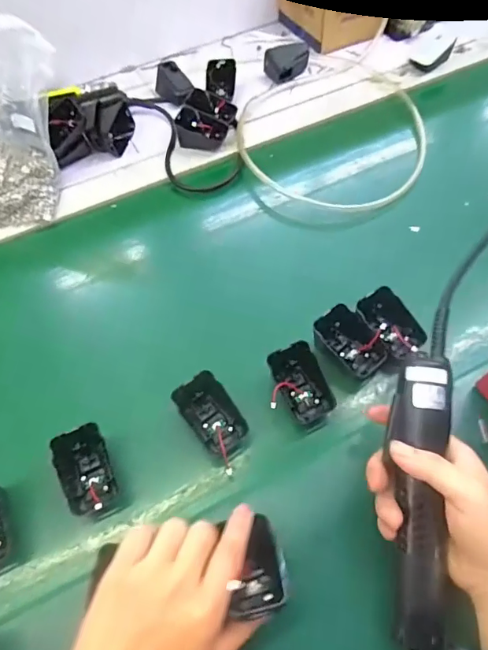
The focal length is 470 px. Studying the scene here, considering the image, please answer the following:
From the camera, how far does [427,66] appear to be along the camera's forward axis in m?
0.691

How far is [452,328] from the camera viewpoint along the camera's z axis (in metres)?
0.664

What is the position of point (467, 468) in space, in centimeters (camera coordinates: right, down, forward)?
(15.9, 10.2, 33.4)

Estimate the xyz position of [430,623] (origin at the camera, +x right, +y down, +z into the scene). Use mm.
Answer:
(127, 204, 320)

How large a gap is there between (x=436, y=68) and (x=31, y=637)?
0.854 metres

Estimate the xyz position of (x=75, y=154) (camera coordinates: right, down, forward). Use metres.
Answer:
(-0.224, -0.227, 0.622)

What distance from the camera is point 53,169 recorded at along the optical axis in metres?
0.600

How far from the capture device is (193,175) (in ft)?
2.023

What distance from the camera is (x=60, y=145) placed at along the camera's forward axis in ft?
1.967

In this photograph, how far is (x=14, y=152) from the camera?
59.1cm

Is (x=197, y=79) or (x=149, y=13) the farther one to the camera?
(x=149, y=13)

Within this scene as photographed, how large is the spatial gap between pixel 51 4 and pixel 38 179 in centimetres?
51.1

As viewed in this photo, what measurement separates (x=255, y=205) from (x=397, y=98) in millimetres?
271

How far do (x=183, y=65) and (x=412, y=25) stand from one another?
1.189 feet

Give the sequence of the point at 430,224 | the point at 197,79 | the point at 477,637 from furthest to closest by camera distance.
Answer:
the point at 197,79
the point at 430,224
the point at 477,637

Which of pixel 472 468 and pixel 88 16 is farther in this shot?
pixel 88 16

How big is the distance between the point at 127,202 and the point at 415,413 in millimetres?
442

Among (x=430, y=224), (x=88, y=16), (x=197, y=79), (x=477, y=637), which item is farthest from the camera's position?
(x=88, y=16)

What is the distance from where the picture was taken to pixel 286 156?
0.628 meters

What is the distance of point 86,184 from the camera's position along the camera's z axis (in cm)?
60.6

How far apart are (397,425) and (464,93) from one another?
0.604 meters

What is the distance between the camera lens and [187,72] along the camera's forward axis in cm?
72.5

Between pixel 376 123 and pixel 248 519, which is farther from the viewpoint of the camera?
pixel 376 123
